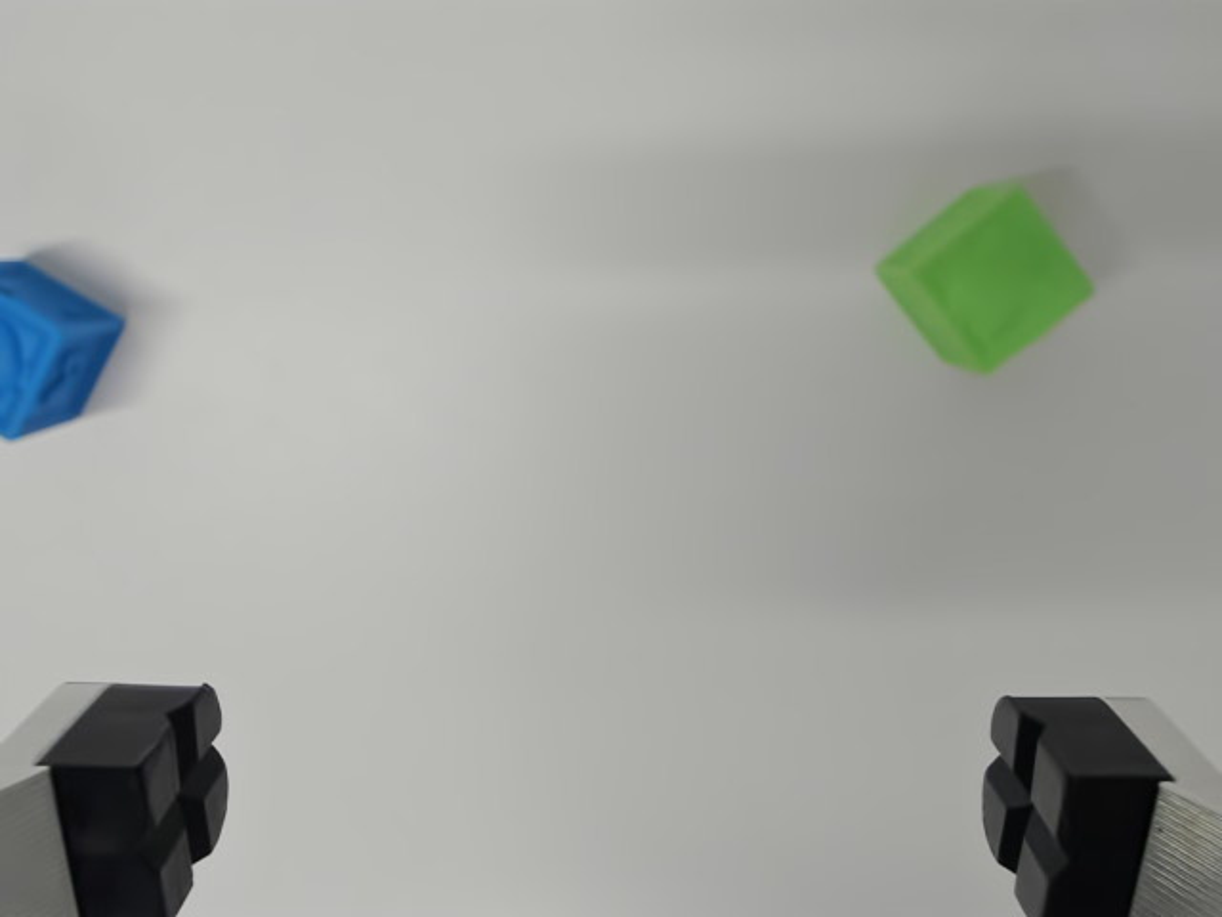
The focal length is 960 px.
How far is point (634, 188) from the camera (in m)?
0.426
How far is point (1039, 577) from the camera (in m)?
0.465
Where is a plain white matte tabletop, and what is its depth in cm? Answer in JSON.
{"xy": [573, 535], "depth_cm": 46.1}
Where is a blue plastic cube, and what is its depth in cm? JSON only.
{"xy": [50, 348], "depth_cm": 39.2}
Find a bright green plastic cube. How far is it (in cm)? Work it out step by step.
Position in the image: (986, 276)
Endpoints: (937, 216), (1033, 340)
Apparent span = √((1033 − 937)² + (340 − 216)²) = 157 px
Real span ≈ 6.5 cm
Distance from the camera = focal length × real span ÷ apparent span = 960 × 6.5 ÷ 157 = 39.7 cm
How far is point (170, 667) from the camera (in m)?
0.476
